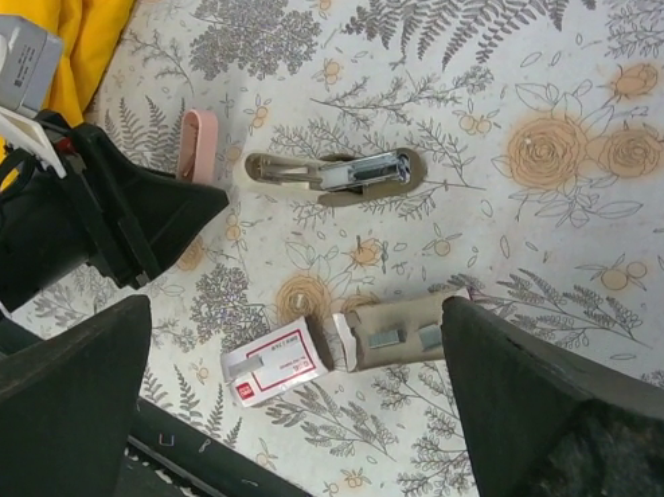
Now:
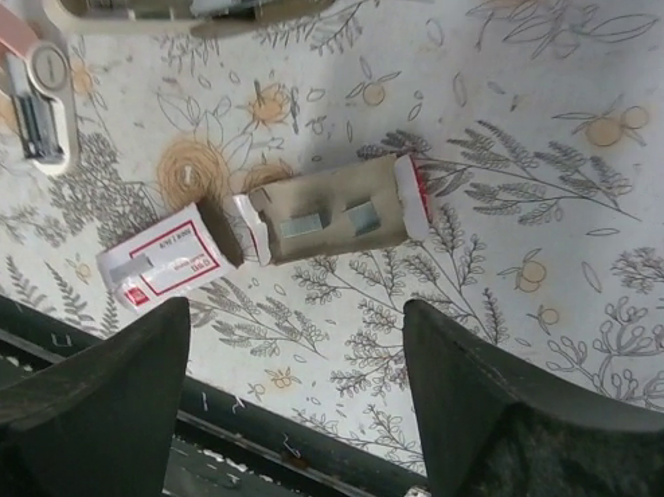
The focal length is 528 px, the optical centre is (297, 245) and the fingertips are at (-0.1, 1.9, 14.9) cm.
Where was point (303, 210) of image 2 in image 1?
[385, 329]
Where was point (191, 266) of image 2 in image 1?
[293, 366]
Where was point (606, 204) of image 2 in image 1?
[623, 334]
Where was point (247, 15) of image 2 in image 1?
[358, 191]
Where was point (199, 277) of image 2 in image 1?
[298, 376]
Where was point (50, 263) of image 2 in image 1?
[177, 366]
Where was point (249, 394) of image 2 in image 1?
[323, 493]
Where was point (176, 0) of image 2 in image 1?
[311, 179]
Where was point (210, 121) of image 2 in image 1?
[321, 262]
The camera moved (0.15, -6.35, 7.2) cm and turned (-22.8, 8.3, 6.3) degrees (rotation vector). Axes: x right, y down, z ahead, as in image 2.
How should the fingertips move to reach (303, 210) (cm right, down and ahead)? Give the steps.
Same point in image 1: (385, 329)
Lens distortion: small
With the camera's turn undone = (385, 329) rotated by (22.8, -8.3, -6.3) degrees = (305, 110)
Parallax in y = 110 - 210 = -100 px
Pixels from centre = 110 - 245 = -135 px
Depth = (focal length * move down - pixels from centre * move ahead) / parallax = (528 * (-6.35) - (-135) * 7.2) / (-100) = (-3352.8 - (-972)) / (-100) = -2380.8 / (-100) = 23.8 cm
Right of the camera = (x - centre x) * depth / focal length = (303 - 297) * 23.8 / 528 = 0.3 cm
Down from the camera = (y - centre y) * depth / focal length = (210 - 245) * 23.8 / 528 = -1.6 cm
Offset = (right, down, depth) - fingertips = (0.3, -1.6, 23.8) - (-0.1, 1.9, 14.9) = (0.4, -3.5, 8.9) cm
If I closed now, would that point be between the fingertips? no
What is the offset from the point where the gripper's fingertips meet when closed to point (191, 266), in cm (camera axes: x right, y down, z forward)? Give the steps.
Same point in image 1: (293, 366)
Lens distortion: small
With the camera's turn undone = (293, 366) rotated by (22.8, -8.3, -6.3) degrees = (217, 157)
Parallax in y = 157 - 266 = -109 px
Pixels from centre = 157 - 245 = -88 px
Depth = (focal length * move down - pixels from centre * move ahead) / parallax = (528 * (-6.35) - (-88) * 7.2) / (-109) = (-3352.8 - (-633.6)) / (-109) = -2719.2 / (-109) = 24.9 cm
Right of the camera = (x - centre x) * depth / focal length = (191 - 297) * 24.9 / 528 = -5.0 cm
Down from the camera = (y - centre y) * depth / focal length = (266 - 245) * 24.9 / 528 = 1.0 cm
Offset = (right, down, depth) - fingertips = (-5.0, 1.0, 24.9) - (-0.1, 1.9, 14.9) = (-4.9, -0.9, 10.0) cm
If I closed now, would that point be between the fingertips? no
